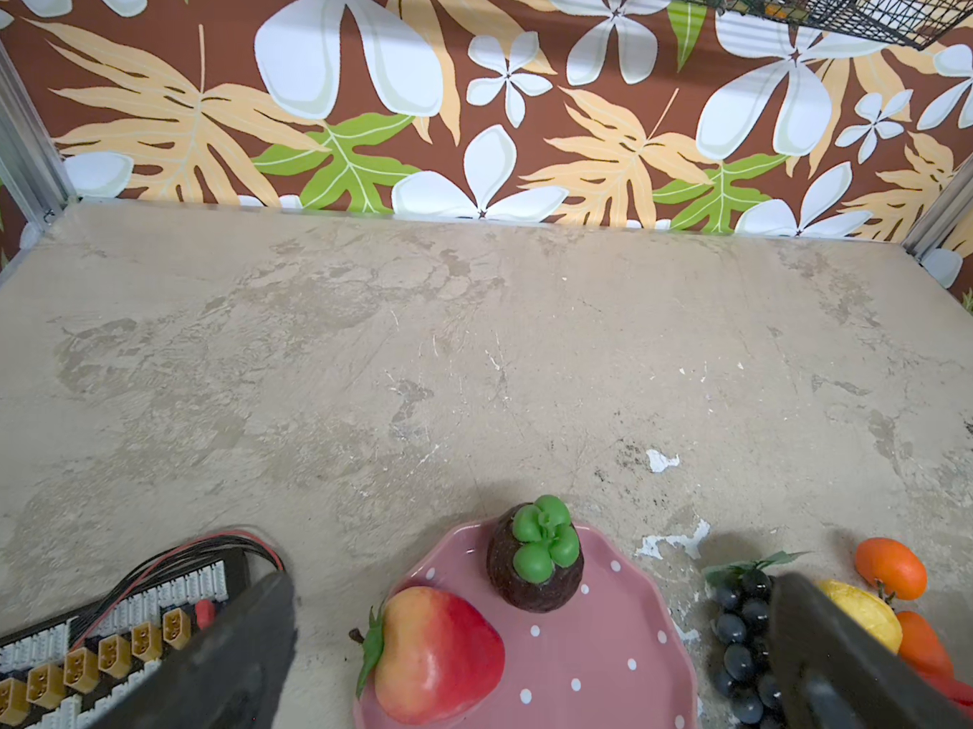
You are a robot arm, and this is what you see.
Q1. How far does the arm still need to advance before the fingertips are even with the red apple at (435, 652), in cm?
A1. 8.8 centimeters

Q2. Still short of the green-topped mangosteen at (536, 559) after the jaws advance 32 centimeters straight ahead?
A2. no

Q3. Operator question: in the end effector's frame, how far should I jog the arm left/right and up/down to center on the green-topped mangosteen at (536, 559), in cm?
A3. right: 0.2 centimeters, then down: 14.8 centimeters

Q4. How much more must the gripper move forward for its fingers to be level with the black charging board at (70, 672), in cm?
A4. 8.3 centimeters

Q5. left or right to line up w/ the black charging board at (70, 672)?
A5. left

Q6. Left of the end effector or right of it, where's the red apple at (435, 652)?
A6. left

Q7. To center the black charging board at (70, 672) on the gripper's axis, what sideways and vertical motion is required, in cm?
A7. left: 23.6 centimeters, then down: 16.9 centimeters

